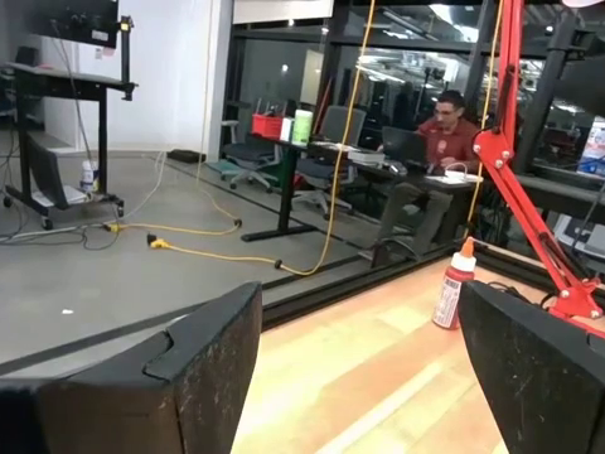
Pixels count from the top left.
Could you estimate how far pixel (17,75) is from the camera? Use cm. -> 234.3 centimeters from the camera.
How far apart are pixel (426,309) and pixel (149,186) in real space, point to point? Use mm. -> Looks like 3609 millimeters.
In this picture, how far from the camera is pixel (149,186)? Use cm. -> That's 377.4 centimeters.
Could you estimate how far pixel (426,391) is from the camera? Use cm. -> Somewhere near 38.4 centimeters.
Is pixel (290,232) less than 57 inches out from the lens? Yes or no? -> no
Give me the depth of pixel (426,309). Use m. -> 0.550 meters.
